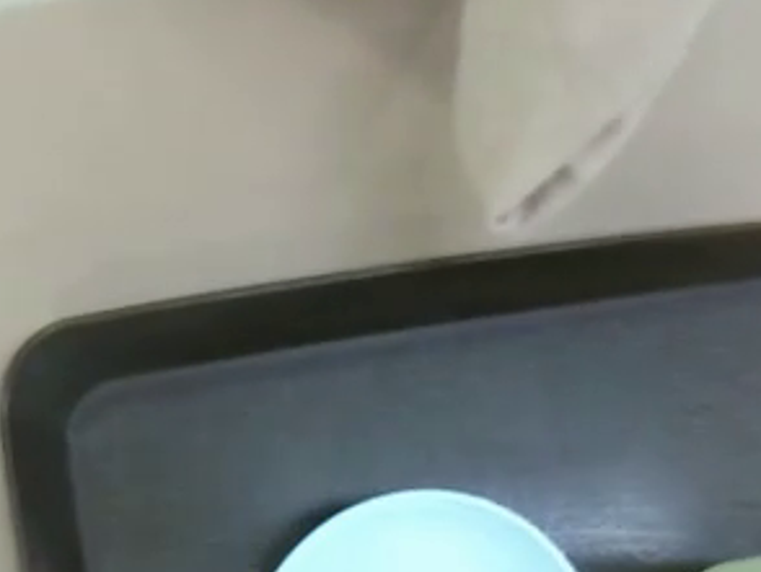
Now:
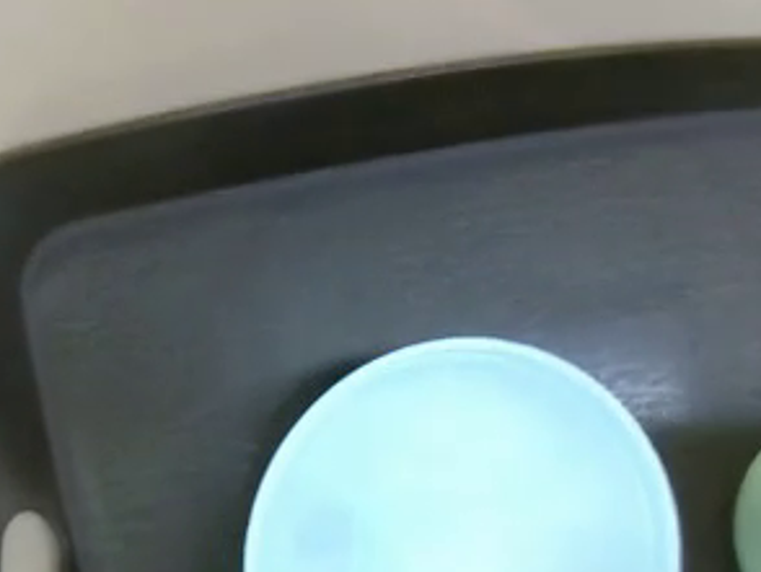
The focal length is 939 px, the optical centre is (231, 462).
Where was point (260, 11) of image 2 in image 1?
[272, 206]
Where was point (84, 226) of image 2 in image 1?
[121, 385]
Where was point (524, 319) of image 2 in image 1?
[483, 472]
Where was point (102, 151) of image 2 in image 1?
[139, 323]
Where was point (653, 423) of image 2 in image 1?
[592, 560]
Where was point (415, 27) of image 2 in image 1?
[402, 222]
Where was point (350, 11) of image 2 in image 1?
[348, 208]
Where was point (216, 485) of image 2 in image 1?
out of view
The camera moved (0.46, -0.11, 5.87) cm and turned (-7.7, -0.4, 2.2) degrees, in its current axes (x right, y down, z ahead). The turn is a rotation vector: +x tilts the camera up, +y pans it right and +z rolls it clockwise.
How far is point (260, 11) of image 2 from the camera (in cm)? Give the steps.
In image 1: (272, 206)
Lens distortion: too large to triangulate
Estimated depth ≈ 27.6 cm
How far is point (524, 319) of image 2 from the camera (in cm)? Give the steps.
In image 1: (483, 472)
Lens distortion: too large to triangulate
Estimated depth ≈ 29.0 cm
